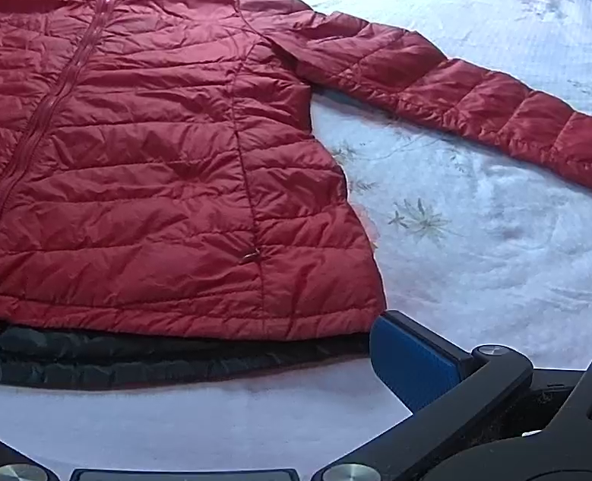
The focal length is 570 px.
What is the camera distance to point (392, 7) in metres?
0.754

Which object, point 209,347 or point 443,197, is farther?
point 443,197

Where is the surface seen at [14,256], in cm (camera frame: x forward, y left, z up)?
(31.6, 16.9, -1.2)

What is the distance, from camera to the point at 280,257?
360 millimetres

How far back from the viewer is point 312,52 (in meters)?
0.566

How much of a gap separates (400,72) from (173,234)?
0.332m

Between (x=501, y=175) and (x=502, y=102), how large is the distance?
120mm

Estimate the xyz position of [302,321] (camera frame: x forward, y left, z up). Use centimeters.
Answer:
(32.3, -0.5, -4.6)

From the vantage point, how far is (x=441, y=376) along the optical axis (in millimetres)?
112

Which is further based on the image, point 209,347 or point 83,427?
point 209,347

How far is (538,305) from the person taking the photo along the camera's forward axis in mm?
376

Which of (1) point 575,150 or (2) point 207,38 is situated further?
(2) point 207,38

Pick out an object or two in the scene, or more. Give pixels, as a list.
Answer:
- dark band [110, 360]

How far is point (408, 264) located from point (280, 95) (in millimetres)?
203

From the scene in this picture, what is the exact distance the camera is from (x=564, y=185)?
1.578ft

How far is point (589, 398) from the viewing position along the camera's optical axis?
81 millimetres

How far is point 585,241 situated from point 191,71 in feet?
1.268

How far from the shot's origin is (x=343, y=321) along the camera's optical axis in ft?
1.058
